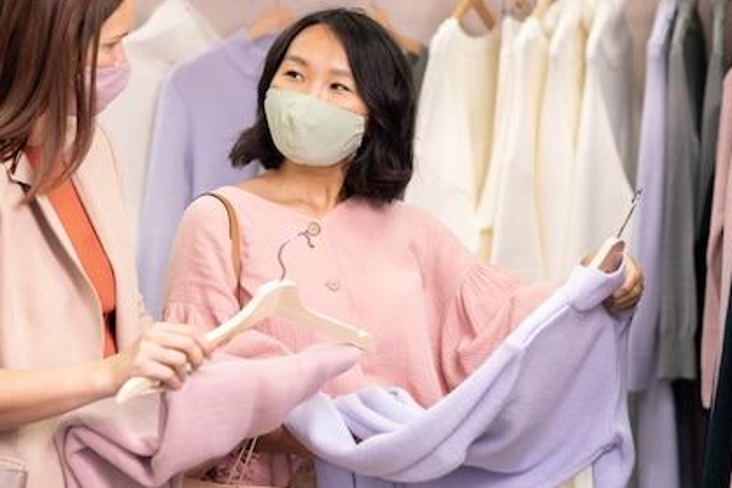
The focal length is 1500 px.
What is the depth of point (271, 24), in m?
3.608
